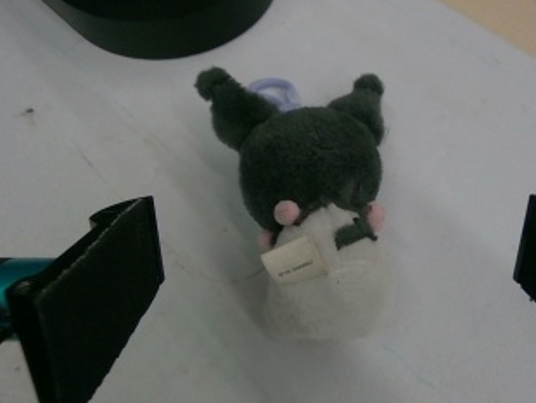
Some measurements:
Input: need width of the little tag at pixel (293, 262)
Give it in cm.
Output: Approximately 1.8 cm
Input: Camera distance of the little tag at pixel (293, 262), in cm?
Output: Approximately 12.6 cm
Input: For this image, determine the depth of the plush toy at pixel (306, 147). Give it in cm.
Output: Approximately 15.1 cm
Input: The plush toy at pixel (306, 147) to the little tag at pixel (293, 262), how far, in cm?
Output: Approximately 4.9 cm
